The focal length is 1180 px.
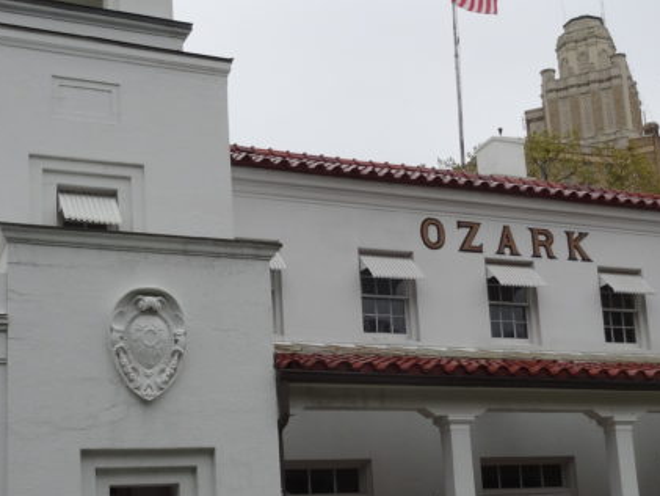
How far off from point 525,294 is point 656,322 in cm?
263

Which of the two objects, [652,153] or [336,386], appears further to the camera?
[652,153]

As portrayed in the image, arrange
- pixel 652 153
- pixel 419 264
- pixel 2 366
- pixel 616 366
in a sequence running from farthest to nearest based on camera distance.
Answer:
pixel 652 153 → pixel 419 264 → pixel 616 366 → pixel 2 366

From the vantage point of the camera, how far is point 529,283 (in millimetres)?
19068

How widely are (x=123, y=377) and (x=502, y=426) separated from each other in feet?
22.6

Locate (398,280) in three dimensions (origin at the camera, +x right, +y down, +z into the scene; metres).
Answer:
(1.09, 0.51, 18.49)

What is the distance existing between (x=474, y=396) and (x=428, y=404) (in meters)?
0.62

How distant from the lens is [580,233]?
793 inches

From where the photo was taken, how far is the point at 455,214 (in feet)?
62.8

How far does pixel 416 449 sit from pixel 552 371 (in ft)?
8.93

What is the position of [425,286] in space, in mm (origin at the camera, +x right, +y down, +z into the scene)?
(1509, 610, 18511)

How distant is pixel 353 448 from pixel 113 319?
475cm

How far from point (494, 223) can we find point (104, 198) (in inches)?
262

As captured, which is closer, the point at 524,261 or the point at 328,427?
the point at 328,427

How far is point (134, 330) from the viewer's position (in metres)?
13.0

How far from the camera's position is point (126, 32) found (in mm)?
17215

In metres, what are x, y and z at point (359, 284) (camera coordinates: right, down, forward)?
(0.46, 0.57, 18.05)

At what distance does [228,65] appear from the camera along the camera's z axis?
17149mm

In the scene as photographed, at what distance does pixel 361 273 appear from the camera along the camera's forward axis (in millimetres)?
18126

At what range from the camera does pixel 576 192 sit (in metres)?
20.1

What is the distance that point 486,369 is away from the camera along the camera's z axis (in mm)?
14577

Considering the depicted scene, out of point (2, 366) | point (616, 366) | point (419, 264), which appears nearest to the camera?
point (2, 366)

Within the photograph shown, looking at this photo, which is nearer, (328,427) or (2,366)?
(2,366)
